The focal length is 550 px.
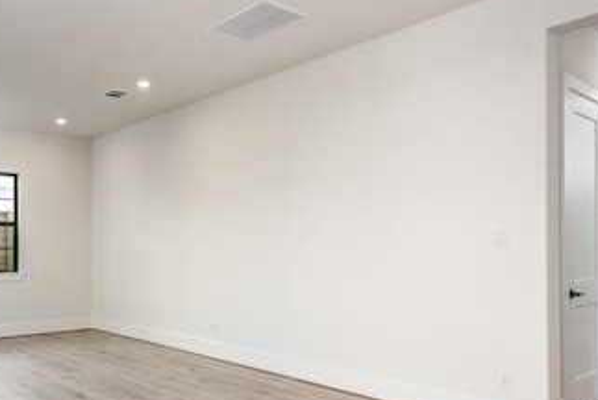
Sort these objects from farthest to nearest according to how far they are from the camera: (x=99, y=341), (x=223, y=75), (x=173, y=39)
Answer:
(x=99, y=341) → (x=223, y=75) → (x=173, y=39)

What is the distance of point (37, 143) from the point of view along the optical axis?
7531 mm

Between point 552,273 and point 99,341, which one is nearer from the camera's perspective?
point 552,273

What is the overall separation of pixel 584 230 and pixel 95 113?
5311mm

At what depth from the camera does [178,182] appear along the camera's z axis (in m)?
6.52

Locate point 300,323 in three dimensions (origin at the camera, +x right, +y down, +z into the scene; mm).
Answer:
(-5, 1150, 5029)

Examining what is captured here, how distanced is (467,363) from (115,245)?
5241 mm

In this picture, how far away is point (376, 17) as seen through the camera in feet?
14.0

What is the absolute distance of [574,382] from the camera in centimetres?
419

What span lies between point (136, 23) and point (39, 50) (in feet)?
3.53

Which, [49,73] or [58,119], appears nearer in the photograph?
[49,73]

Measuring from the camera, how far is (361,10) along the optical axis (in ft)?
13.5

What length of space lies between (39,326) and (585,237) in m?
6.65

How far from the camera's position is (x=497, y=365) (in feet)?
12.6

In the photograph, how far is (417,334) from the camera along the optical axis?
4.23 metres

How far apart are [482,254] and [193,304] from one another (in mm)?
3429

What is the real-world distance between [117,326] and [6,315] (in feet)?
5.10

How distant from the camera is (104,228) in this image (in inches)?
306

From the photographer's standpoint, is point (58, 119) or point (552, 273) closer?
point (552, 273)

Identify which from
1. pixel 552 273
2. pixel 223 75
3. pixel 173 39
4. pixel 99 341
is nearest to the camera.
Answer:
pixel 552 273

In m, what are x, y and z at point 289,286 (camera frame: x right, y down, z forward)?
(-0.11, 0.83, 5.16)

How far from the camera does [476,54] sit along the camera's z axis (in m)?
4.13

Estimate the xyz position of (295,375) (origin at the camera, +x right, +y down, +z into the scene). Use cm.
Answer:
(-5, 163, 499)
